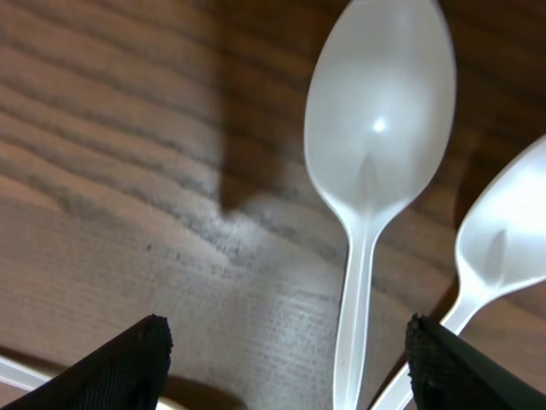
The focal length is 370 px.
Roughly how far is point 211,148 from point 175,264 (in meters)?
0.05

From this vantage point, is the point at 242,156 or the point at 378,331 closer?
the point at 242,156

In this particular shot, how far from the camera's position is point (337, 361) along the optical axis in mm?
146

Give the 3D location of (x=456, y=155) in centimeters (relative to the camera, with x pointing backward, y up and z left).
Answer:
(-10.7, 1.5, -5.4)

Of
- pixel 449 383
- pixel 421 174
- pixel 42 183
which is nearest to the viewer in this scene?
pixel 449 383

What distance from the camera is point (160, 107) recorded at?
111 mm

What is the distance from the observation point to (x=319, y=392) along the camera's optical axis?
15.6 centimetres

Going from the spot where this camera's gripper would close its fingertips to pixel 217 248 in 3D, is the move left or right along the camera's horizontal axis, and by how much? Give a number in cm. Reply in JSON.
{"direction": "left", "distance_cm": 2.1}

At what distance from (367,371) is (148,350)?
0.10 metres

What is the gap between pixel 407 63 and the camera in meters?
0.09

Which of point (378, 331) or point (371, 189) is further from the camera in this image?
point (378, 331)

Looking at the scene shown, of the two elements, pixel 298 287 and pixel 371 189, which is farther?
pixel 298 287

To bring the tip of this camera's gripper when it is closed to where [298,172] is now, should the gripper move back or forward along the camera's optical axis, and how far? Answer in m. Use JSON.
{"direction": "forward", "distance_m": 0.020}

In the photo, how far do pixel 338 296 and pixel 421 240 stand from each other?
0.117ft

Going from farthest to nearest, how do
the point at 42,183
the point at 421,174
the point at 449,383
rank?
the point at 42,183 > the point at 421,174 > the point at 449,383

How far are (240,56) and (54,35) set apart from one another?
54mm

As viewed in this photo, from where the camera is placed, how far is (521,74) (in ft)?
0.32

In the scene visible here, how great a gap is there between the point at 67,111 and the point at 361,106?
88 mm

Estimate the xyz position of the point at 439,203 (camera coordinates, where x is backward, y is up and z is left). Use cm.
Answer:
(-11.4, 0.1, -5.2)

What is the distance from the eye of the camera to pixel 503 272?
0.371 ft

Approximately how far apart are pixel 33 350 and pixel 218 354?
0.08m

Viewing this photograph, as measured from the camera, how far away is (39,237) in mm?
137

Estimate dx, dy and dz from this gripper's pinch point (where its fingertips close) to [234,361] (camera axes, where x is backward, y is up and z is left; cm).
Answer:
(-5.8, -3.1, 1.8)

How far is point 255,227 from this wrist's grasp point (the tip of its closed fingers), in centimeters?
4.0

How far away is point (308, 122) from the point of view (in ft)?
0.34

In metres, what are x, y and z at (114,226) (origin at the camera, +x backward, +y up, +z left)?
(-0.131, -0.007, 0.056)

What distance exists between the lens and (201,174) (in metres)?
0.12
